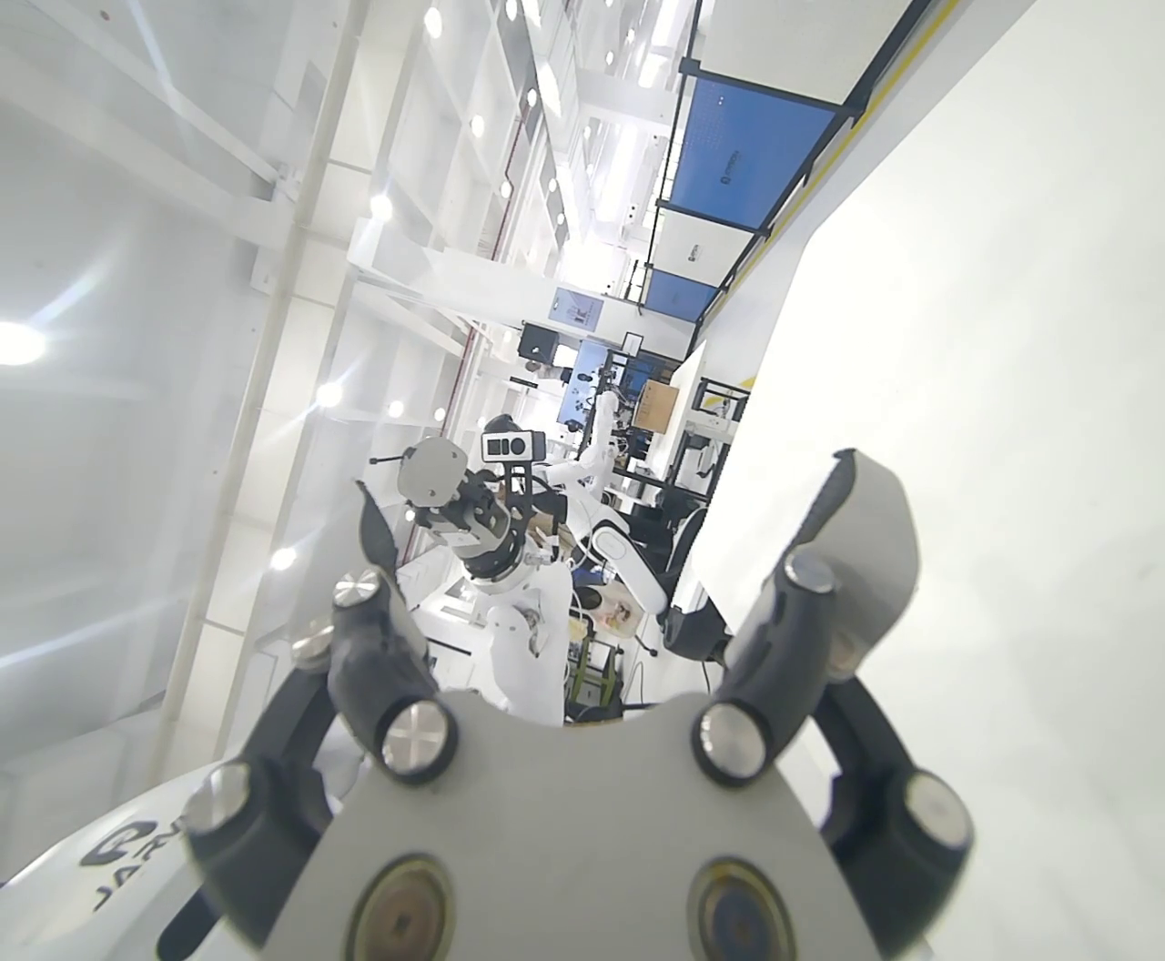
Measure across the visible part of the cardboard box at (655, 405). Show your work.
True size: about 23.3 cm
Endpoints: (647, 430), (663, 383)
Apparent size = sqrt((663 - 647)^2 + (430 - 383)^2) = 50 px
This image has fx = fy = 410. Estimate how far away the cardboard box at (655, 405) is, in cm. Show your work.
Depth = focal length * true size / apparent size = 410 * 23.3 / 50 = 191.1 cm
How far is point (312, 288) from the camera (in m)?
2.858
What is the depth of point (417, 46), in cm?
284.4
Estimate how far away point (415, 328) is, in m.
3.940
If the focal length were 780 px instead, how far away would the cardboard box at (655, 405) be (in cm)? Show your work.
Depth = focal length * true size / apparent size = 780 * 23.3 / 50 = 363.5 cm
